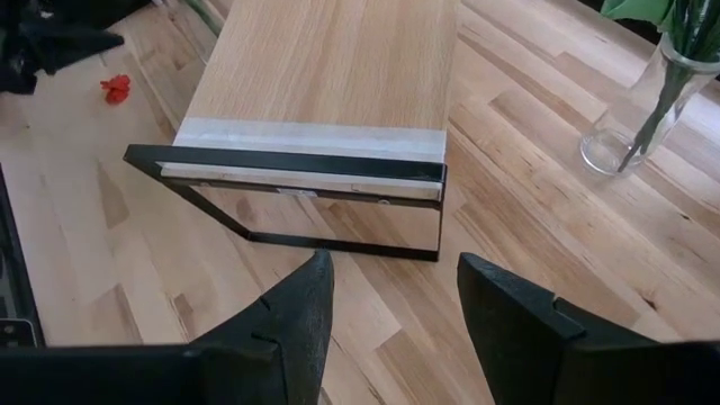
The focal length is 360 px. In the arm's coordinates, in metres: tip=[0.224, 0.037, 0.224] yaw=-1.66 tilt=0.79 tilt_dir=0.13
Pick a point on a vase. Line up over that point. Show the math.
Vase: pixel (623, 138)
Where the gripper would land: (436, 328)
Offset right in the image ~ 0.181 m
Offset up in the image ~ 0.157 m
Image right, in the arm's axes = (cos(yaw), sin(yaw)) = (cos(-1.66), sin(-1.66)) = (-0.089, -0.996)
Image up, in the arm's axes = (-sin(yaw), cos(yaw)) = (0.996, -0.089)
Move = offset right * image right + offset up * image up = 0.181 * (-0.089, -0.996) + 0.157 * (0.996, -0.089) = (0.140, -0.194) m
Target = tip + move = (0.224, 0.037) + (0.140, -0.194) = (0.364, -0.157) m
Length of the move = sqrt(0.140**2 + (-0.194)**2) = 0.239 m
Lined up to begin with (within 0.02 m)? 0.239 >= 0.02, so no
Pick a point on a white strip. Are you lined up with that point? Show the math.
White strip: pixel (401, 144)
Where the gripper would land: (436, 328)
Offset right in the image ~ -0.009 m
Offset up in the image ~ 0.102 m
Image right, in the arm's axes = (cos(yaw), sin(yaw)) = (cos(-1.66), sin(-1.66)) = (-0.089, -0.996)
Image up, in the arm's axes = (-sin(yaw), cos(yaw)) = (0.996, -0.089)
Move = offset right * image right + offset up * image up = -0.009 * (-0.089, -0.996) + 0.102 * (0.996, -0.089) = (0.102, 0.000) m
Target = tip + move = (0.224, 0.037) + (0.102, 0.000) = (0.326, 0.037) m
Length of the move = sqrt(0.102**2 + 0.000**2) = 0.102 m
Lined up (within 0.02 m)? 0.102 >= 0.02, so no
